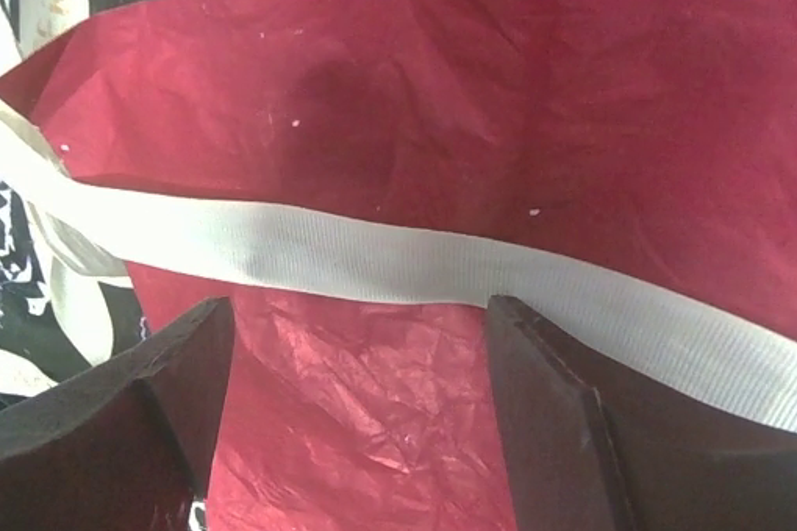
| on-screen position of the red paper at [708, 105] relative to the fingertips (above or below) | above |
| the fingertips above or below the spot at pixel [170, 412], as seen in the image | above |
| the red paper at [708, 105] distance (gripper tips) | 0.085 meters |
